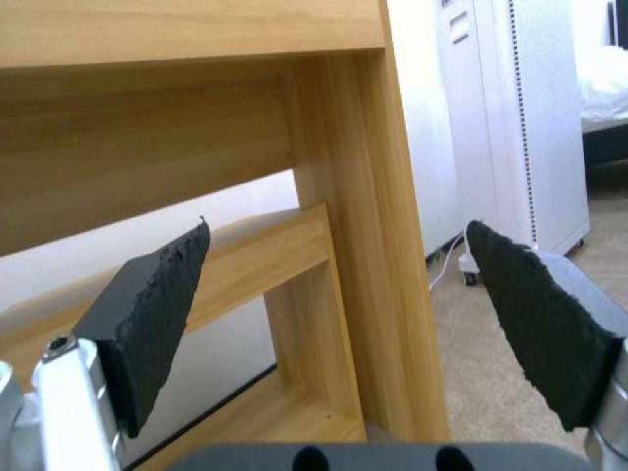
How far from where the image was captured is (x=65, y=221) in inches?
22.49

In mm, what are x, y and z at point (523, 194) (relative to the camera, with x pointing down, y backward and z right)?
(-92, -1072, 706)

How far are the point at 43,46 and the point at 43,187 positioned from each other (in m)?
0.325

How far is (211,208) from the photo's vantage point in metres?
1.024

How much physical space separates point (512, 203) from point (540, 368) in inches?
47.24

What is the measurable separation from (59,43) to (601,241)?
178.2cm

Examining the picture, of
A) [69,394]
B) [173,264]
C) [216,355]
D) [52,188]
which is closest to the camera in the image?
[69,394]

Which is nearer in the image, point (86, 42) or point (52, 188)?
point (86, 42)

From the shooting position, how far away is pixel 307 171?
0.796 meters

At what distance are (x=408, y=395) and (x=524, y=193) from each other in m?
0.716

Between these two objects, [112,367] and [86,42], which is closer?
[112,367]

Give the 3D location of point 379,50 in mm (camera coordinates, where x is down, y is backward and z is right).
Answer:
(-242, -566, 115)

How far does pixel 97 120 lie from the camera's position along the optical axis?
59.2 cm

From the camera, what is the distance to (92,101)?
58.2 centimetres

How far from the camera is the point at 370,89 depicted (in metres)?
0.595

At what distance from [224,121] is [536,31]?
105.5 centimetres

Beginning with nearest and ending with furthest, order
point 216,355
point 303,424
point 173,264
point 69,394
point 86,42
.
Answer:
point 69,394 < point 173,264 < point 86,42 < point 303,424 < point 216,355

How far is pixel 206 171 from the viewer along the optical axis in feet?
2.345

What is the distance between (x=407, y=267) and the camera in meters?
0.636

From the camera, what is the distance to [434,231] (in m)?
1.670

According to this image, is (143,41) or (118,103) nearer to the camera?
(143,41)

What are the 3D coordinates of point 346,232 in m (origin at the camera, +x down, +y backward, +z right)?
(0.003, -0.734, 0.071)

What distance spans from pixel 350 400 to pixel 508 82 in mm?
906
